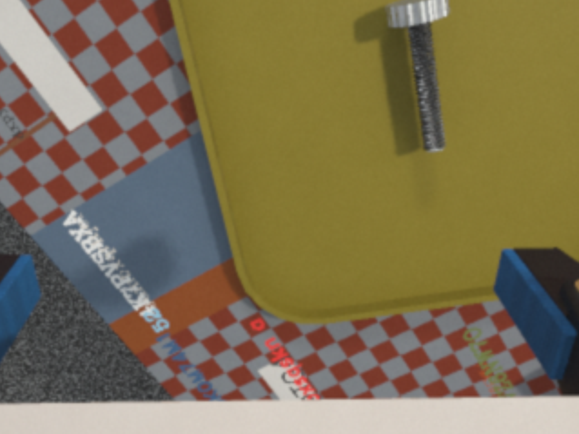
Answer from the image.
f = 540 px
Would a move to the left bring the gripper in line with the tray seen at (343, 84)? No.
What's the approach-axis offset to the bolt seen at (423, 59) from the fingertips? Roughly is fine. Reply in plain English. Close to 129 mm.
What's the approach-axis offset to the tray seen at (343, 84) from the fingertips? Roughly is fine. Reply in plain English. That'd be 145 mm.
Please report the up or down distance, in the wrist camera image, between the gripper's pointing line and the bolt seen at (423, 59). Roughly is fine. Reply in plain English. Moving 17 mm up aligns it.
Identify whether the bolt seen at (423, 59) is left or right of the gripper in the image. Reply in plain English. Right.
What depth does the camera see the spot at (33, 151) at? Roughly is fine. Reply in plain English. It's about 264 mm away.
In the image from the wrist camera, what shift lines the gripper up on the spot at (343, 349)? Roughly is fine. Reply in plain English. Approximately 44 mm to the right and 147 mm down.
